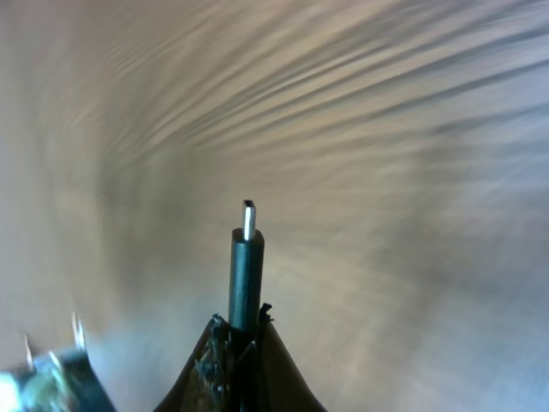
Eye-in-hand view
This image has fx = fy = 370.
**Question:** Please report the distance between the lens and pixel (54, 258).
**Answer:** 79 cm from the camera.

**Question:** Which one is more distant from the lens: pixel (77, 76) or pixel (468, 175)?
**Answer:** That would be pixel (77, 76).

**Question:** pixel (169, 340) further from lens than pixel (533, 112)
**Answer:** Yes.

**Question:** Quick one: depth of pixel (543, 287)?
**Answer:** Pixel (543, 287) sits about 11 cm away.

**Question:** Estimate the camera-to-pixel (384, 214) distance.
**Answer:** About 14 cm from the camera.

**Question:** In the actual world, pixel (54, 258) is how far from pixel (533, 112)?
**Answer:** roughly 90 cm

